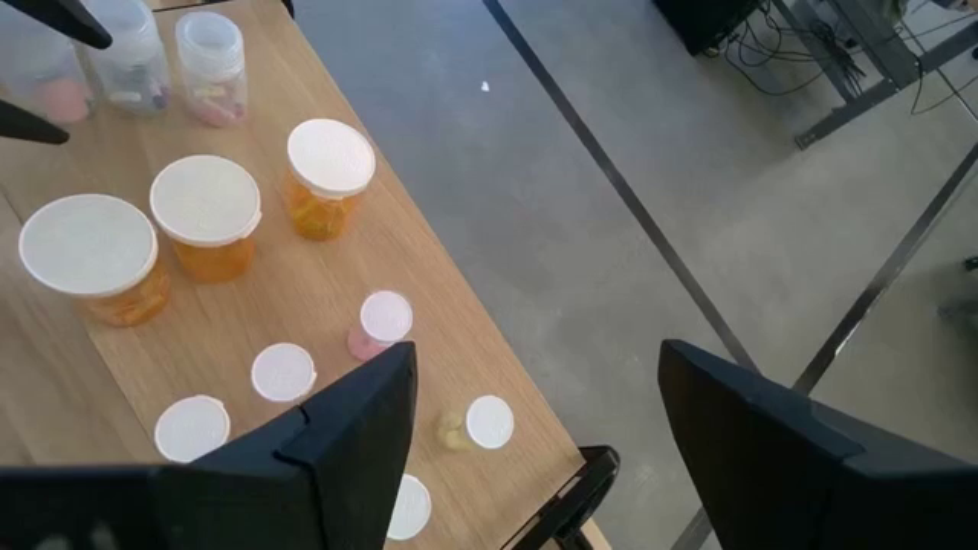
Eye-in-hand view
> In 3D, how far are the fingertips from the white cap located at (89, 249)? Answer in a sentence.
It measures 20.6 cm.
